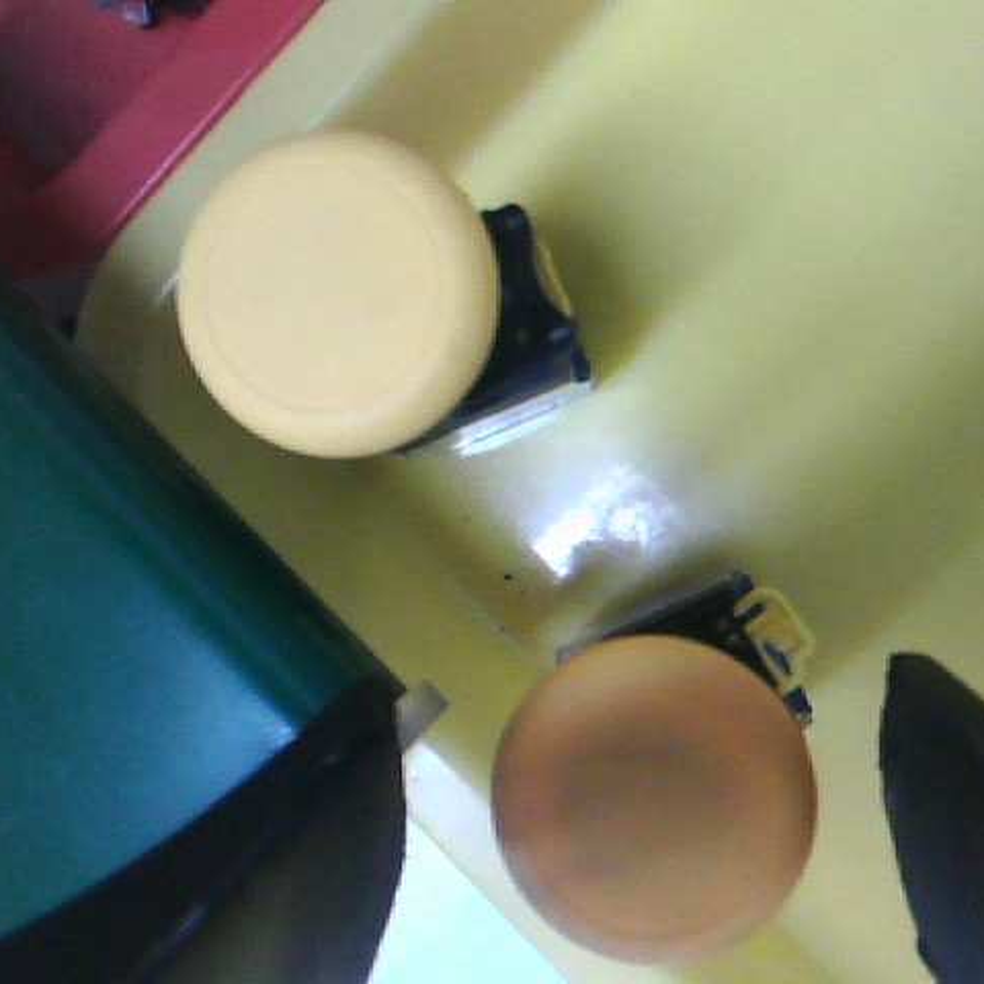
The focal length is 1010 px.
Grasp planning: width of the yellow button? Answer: 1.5 inches
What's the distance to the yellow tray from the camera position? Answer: 7.4 inches
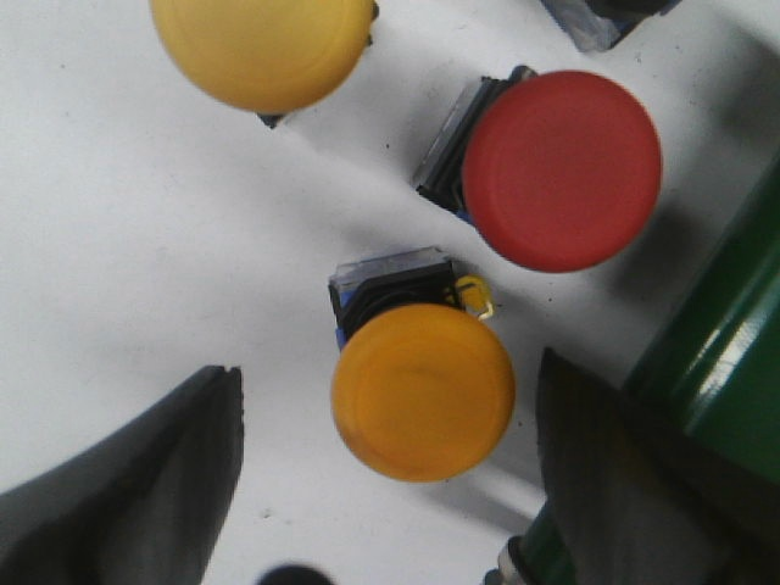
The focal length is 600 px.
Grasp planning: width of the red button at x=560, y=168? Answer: 1.5 inches
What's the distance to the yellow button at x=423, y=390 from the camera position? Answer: 4.8 inches
